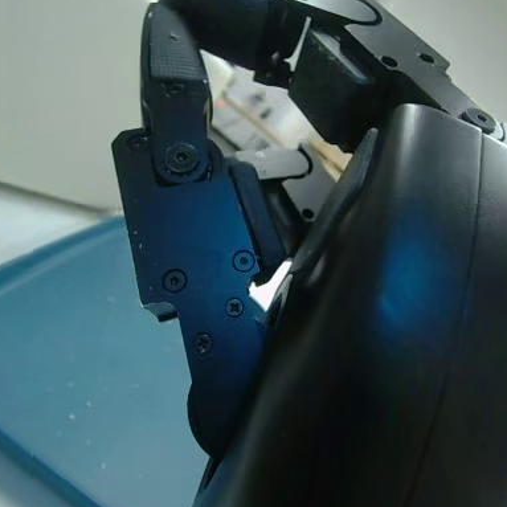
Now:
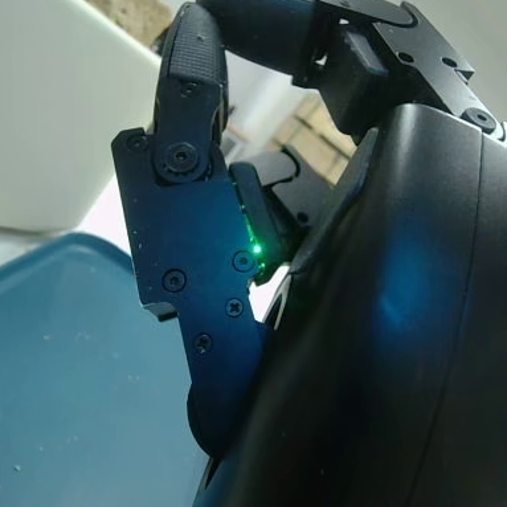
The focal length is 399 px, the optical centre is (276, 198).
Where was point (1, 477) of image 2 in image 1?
[77, 409]
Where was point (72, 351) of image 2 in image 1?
[131, 313]
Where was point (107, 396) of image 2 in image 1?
[161, 355]
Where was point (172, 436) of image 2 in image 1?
hidden
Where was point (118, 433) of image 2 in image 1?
[171, 388]
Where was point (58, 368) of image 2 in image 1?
[121, 326]
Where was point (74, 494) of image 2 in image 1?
[136, 432]
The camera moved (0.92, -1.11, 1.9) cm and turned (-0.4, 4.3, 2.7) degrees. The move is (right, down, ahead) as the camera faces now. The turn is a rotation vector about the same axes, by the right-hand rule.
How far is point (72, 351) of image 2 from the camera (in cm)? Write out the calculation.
In image 1: (131, 313)
Lens distortion: small
Without the rotation = (131, 313) rotated by (0.4, -4.3, -2.7) degrees = (102, 321)
Parallax in x = 102 - 72 = 30 px
Pixels from centre = 102 - 276 = -174 px
Depth = (focal length * move right - pixels from centre * move ahead) / parallax = (399 * 0.92 - (-174) * 1.9) / 30 = (367.08 - (-330.6)) / 30 = 697.68 / 30 = 23.3 cm
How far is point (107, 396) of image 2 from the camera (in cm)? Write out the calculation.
In image 1: (161, 355)
Lens distortion: small
Without the rotation = (161, 355) rotated by (0.4, -4.3, -2.7) degrees = (136, 362)
Parallax in y = 362 - 396 = -34 px
Pixels from centre = 362 - 198 = 164 px
Depth = (focal length * move down - pixels from centre * move ahead) / parallax = (399 * (-1.11) - 164 * 1.9) / (-34) = (-442.89 - 311.6) / (-34) = -754.49 / (-34) = 22.2 cm
